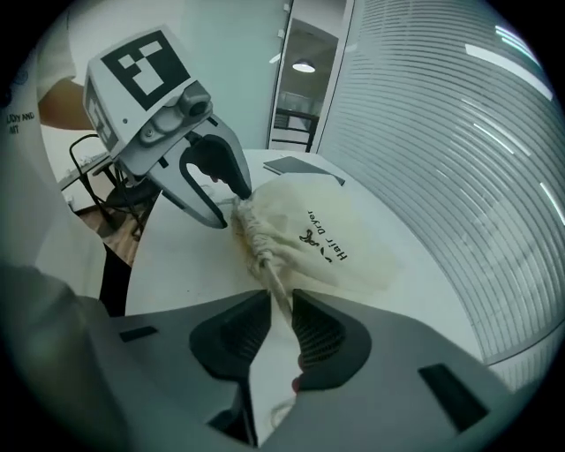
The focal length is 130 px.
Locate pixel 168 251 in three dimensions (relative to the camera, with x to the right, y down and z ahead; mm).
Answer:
(-163, 35, 152)

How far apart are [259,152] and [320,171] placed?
0.263 metres

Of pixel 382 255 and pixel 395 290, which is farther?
pixel 382 255

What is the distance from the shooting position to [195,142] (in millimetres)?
105

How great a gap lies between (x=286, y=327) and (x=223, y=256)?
116 millimetres

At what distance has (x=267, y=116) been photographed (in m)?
1.175

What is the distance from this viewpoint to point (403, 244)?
0.247m

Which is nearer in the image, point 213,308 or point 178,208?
point 213,308

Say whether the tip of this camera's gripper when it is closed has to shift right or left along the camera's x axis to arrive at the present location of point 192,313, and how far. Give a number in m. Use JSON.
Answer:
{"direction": "left", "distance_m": 0.040}

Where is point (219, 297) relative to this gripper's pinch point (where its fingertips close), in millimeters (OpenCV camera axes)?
(-64, 27, 23)

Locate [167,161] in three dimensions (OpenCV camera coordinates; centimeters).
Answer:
(-9.8, -5.5, 8.4)

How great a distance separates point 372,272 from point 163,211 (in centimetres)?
37.8

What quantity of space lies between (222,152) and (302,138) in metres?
2.028

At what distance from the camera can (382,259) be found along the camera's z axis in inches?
7.85

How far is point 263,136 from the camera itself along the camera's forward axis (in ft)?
4.304

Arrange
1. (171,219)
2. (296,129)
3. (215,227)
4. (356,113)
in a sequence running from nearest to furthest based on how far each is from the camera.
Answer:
1. (215,227)
2. (171,219)
3. (356,113)
4. (296,129)

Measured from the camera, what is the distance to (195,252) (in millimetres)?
161

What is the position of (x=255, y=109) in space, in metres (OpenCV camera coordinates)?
(-0.276, -1.189, 1.070)

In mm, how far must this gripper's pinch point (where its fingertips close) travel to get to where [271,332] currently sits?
58

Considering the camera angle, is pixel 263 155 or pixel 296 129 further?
pixel 296 129

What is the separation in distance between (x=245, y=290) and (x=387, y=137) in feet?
1.814

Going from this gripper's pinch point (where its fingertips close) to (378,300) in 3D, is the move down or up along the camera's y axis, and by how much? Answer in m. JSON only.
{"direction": "down", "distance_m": 0.054}

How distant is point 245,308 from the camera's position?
7.0 cm

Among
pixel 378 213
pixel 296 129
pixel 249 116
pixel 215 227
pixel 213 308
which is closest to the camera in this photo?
pixel 213 308

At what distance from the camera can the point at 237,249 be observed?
0.177m

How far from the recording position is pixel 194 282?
5.31 inches

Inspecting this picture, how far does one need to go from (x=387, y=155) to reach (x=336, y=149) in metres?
0.242
